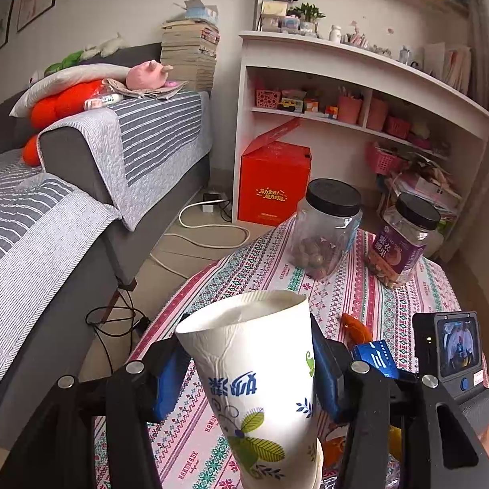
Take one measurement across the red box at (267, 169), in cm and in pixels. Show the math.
Actual size ~ 26.0 cm
Edges: (240, 168), (309, 173)
Size in pixels = sqrt((309 - 240)**2 + (173 - 168)**2) = 69 px
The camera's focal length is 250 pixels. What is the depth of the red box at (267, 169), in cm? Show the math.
Depth = focal length * actual size / size in pixels = 250 * 26.0 / 69 = 94.2 cm
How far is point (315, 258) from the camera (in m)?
0.421
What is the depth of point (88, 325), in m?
0.501
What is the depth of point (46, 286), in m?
0.308
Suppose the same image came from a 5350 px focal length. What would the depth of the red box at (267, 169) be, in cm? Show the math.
Depth = focal length * actual size / size in pixels = 5350 * 26.0 / 69 = 2015.9 cm
